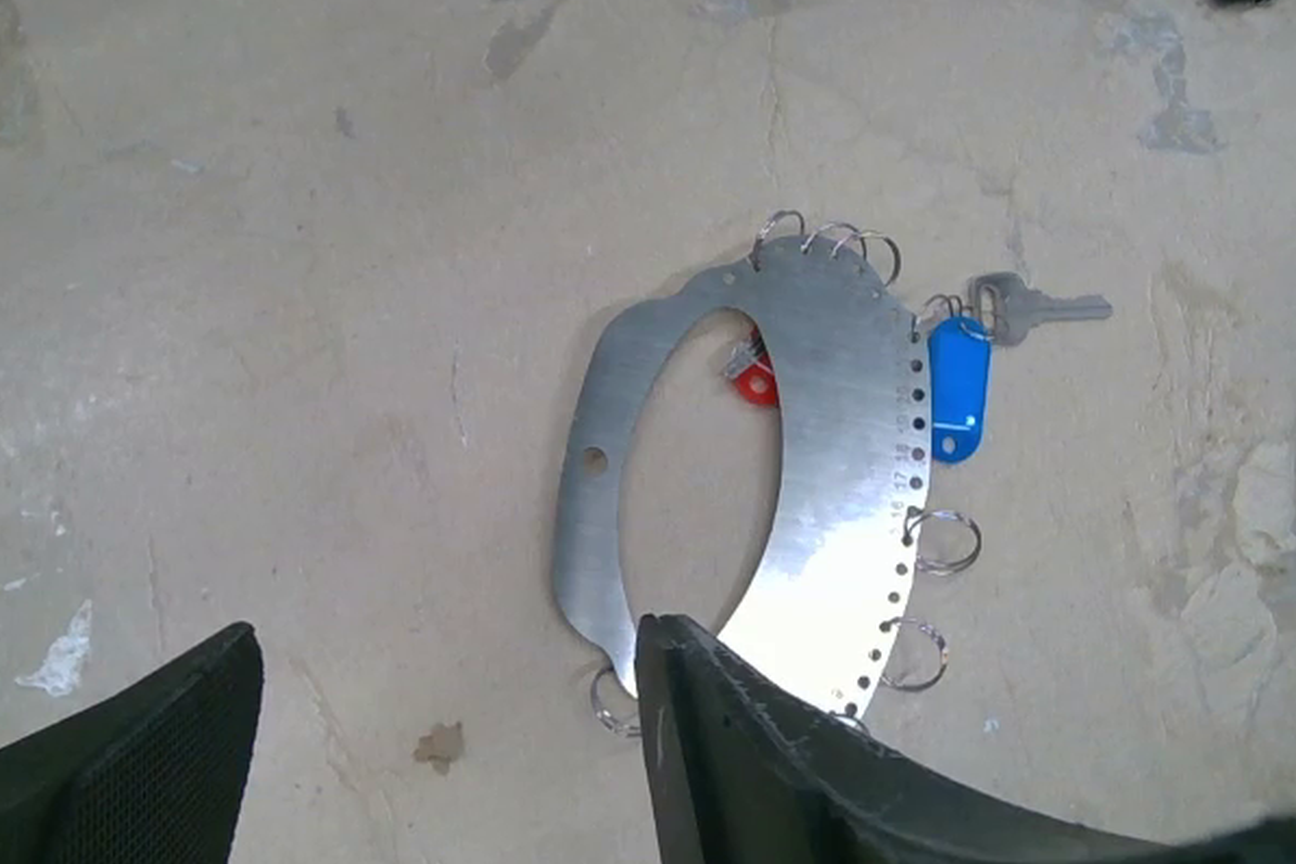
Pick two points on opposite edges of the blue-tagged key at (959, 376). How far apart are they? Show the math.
True size ≈ 4.9 cm
Edge pixels: (959, 315), (959, 461)
Apparent size = 461 − 315 = 146 px
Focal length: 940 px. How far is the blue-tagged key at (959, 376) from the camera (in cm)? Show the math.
Distance from the camera = focal length × true size / apparent size = 940 × 4.9 / 146 = 31.5 cm
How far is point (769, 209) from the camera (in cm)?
31.7
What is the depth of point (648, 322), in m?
0.296
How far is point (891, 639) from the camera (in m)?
0.301
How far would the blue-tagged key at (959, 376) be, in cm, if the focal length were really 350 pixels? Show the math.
Distance from the camera = focal length × true size / apparent size = 350 × 4.9 / 146 = 11.7 cm
